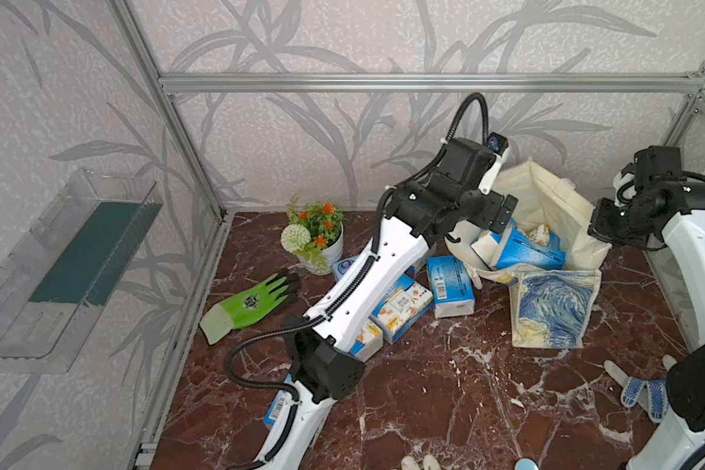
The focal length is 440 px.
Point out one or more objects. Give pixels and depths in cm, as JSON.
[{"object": "artificial green flower plant", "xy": [309, 230], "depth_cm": 98.9}, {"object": "green black work glove", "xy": [280, 293], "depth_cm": 103.2}, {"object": "blue white upright tissue pack", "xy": [451, 284], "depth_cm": 97.8}, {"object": "white ribbed flower pot", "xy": [321, 262], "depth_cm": 96.7}]
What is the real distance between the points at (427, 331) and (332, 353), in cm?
48.9
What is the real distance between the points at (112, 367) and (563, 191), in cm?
95.6
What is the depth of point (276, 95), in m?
1.01
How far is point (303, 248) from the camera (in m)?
0.97
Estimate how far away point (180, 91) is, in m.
0.98
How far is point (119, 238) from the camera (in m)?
0.68
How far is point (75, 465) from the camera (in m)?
0.75
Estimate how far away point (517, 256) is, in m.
0.89
